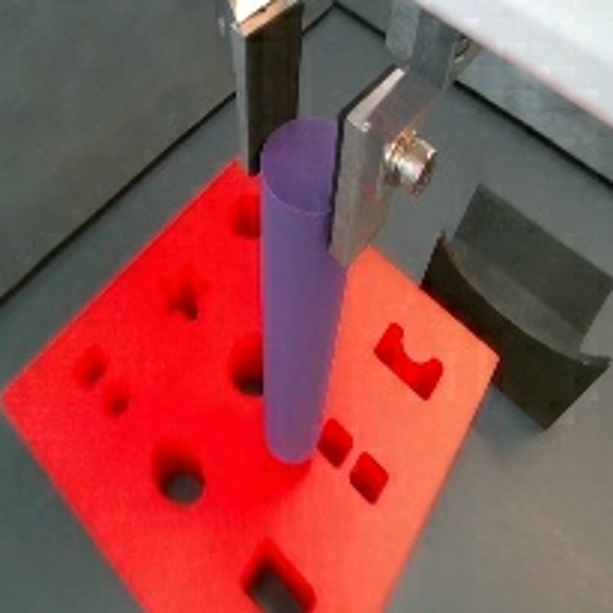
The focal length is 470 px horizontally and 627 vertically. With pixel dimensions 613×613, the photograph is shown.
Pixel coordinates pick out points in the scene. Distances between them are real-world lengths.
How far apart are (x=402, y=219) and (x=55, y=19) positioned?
1.050 ft

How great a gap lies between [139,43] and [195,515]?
1.039 feet

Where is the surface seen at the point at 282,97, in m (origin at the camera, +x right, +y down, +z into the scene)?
(-0.008, -0.055, 0.161)

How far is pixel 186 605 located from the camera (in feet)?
0.781

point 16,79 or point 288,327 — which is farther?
point 16,79

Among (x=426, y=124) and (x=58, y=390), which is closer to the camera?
(x=58, y=390)

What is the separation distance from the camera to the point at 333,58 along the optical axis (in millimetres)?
522

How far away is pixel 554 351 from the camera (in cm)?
31.3

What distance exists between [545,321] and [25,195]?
426 mm

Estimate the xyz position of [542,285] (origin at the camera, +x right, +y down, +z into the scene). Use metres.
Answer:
(0.195, -0.013, 0.397)

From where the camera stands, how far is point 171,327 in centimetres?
30.4

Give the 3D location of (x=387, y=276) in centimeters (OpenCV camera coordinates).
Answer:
(5.7, -1.6, 33.9)

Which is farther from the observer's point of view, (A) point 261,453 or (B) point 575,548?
(B) point 575,548

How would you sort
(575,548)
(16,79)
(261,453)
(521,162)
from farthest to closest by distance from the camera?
(521,162) → (16,79) → (575,548) → (261,453)

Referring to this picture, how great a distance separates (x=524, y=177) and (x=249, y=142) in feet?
1.291

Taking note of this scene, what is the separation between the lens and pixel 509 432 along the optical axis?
13.88 inches

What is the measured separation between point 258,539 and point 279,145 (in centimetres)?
16.7

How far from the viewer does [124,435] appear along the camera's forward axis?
271 millimetres

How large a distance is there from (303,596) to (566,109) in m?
0.429

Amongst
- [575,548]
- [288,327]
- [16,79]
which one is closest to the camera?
[288,327]

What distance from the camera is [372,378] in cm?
30.4

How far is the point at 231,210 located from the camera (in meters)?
0.357

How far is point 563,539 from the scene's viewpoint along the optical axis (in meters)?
0.324
